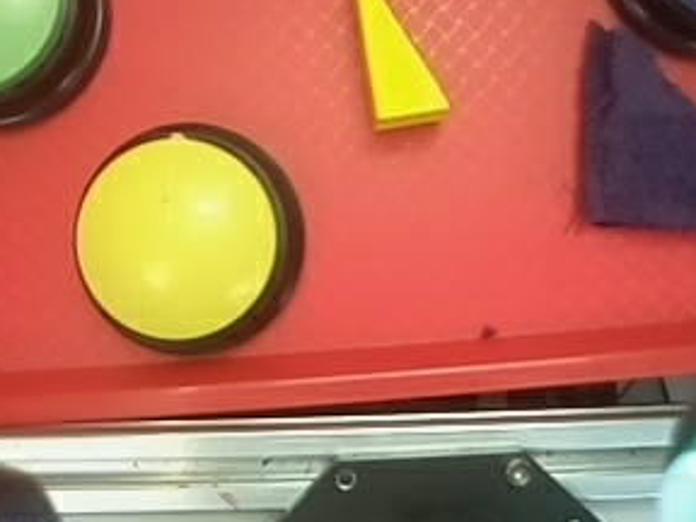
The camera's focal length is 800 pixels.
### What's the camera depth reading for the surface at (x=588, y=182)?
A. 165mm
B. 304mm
B. 304mm

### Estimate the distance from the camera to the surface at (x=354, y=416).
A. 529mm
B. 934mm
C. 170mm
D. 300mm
D. 300mm

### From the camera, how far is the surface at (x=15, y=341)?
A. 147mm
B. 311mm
B. 311mm

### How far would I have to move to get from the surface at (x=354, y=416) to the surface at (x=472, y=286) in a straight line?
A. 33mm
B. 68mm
B. 68mm

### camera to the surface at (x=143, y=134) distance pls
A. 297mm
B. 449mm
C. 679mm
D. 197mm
A. 297mm

